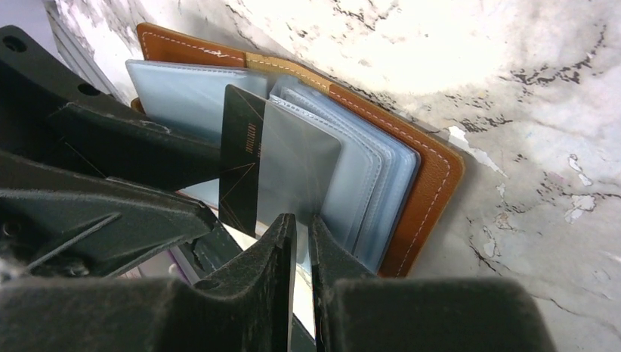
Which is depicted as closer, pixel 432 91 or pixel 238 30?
pixel 432 91

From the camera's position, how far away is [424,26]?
0.10 meters

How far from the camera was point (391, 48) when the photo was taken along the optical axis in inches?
4.12

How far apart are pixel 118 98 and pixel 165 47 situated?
0.795 feet

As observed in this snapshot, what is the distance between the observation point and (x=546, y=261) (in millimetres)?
93

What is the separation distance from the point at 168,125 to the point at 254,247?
0.10 metres

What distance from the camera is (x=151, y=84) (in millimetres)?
155

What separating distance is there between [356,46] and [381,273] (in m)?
0.09

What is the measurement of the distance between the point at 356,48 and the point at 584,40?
2.49 inches

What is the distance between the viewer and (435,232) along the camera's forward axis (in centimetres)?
11.8

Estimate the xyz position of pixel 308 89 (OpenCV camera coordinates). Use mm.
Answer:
(-1, -35, 134)

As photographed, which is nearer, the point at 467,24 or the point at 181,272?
the point at 467,24

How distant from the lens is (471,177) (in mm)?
100

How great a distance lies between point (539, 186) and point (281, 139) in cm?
9.1

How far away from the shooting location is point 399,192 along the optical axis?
0.377 feet

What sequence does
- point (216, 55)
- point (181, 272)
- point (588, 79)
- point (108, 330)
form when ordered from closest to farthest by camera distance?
point (108, 330) → point (588, 79) → point (216, 55) → point (181, 272)

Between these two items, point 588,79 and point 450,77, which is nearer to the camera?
point 588,79

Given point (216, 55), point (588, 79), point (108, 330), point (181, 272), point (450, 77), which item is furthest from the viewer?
point (181, 272)

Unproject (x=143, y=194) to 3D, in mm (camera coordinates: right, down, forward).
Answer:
(-66, 7, 129)

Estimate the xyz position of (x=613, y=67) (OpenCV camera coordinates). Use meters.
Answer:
(0.065, -0.023, 0.069)

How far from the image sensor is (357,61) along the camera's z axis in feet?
0.38

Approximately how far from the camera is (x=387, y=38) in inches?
4.12
